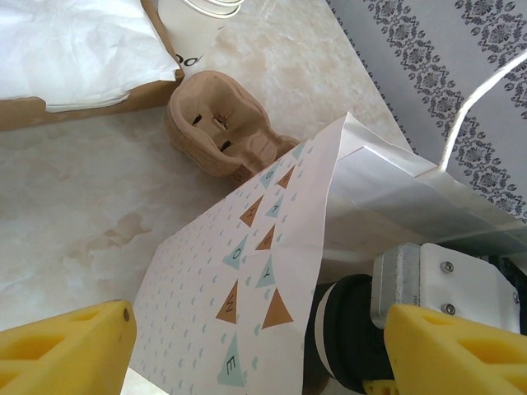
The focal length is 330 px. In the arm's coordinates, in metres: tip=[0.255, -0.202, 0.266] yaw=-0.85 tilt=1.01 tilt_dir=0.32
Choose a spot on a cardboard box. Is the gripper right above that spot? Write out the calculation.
Cardboard box: at (20, 113)
Going straight down, the gripper lands at: (111, 339)
Error right in the image ≈ -0.116 m
Error up in the image ≈ 0.180 m
Image right, in the arm's axes = (cos(yaw), sin(yaw)) = (cos(-0.85), sin(-0.85)) = (0.660, -0.751)
Image up, in the arm's axes = (-sin(yaw), cos(yaw)) = (0.751, 0.660)
Move = error right · image right + error up · image up = -0.116 · (0.660, -0.751) + 0.180 · (0.751, 0.660) = (0.059, 0.206) m
Goal = tip + move = (0.255, -0.202) + (0.059, 0.206) = (0.314, 0.004) m
Distance to move = √(0.059² + 0.206²) = 0.214 m
Lined up (within 0.02 m)? 0.214 ≥ 0.02, so no
